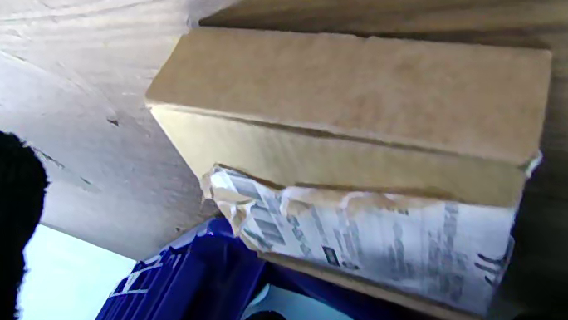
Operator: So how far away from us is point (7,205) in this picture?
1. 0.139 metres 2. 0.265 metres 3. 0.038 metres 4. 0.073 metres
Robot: 4. 0.073 metres
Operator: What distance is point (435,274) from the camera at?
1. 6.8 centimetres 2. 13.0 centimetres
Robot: 2. 13.0 centimetres
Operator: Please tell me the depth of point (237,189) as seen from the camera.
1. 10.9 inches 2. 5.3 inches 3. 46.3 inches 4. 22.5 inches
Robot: 2. 5.3 inches
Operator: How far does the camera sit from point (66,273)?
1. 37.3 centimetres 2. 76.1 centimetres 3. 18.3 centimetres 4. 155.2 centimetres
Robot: 2. 76.1 centimetres
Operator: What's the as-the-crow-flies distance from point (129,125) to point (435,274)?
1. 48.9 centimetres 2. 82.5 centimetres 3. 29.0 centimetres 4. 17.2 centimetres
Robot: 4. 17.2 centimetres
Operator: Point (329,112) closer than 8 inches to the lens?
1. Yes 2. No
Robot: 1. Yes
